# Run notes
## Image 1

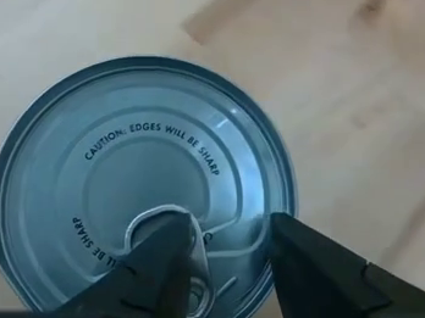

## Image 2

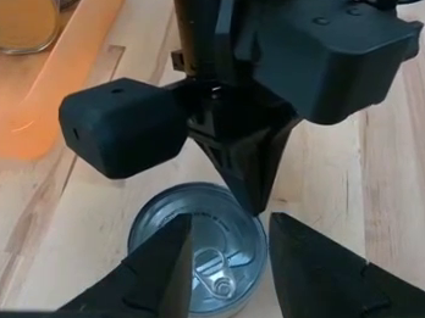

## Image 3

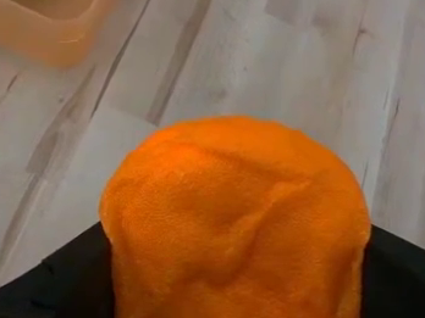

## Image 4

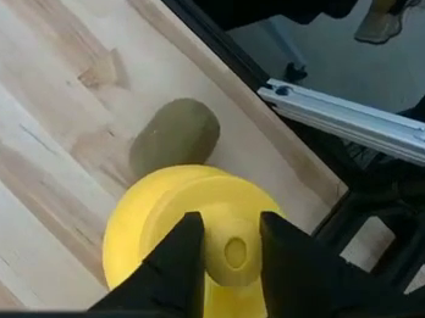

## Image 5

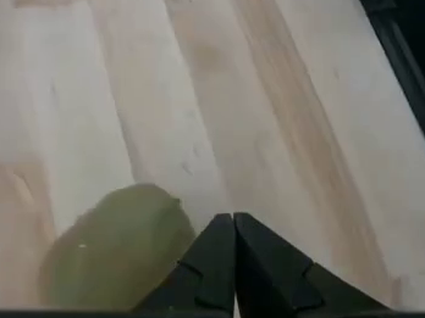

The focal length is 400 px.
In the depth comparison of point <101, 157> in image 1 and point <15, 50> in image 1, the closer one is point <101, 157> in image 1.
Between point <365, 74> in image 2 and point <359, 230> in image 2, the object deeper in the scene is point <359, 230> in image 2.
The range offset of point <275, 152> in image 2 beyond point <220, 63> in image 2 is 2.0 in.
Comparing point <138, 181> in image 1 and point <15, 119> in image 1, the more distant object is point <15, 119> in image 1.
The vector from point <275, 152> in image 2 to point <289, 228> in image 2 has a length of 5.4 in.
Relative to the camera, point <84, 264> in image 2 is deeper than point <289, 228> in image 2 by 6.5 in.
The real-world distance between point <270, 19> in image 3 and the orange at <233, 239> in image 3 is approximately 11.4 in.
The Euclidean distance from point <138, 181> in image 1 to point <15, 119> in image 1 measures 2.5 in.
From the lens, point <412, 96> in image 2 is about 14.2 in away.
